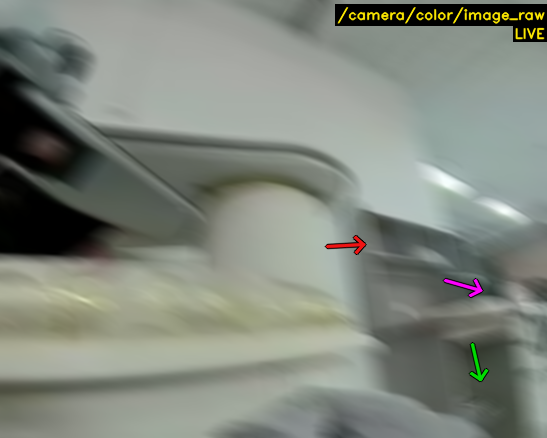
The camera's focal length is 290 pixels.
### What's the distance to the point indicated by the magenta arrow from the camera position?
Approximately 184.7 centimetres.

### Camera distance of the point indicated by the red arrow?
Approximately 123.5 centimetres.

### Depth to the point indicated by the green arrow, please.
Approximately 109.0 centimetres.

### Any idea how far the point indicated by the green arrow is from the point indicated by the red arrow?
Approximately 95.9 centimetres.

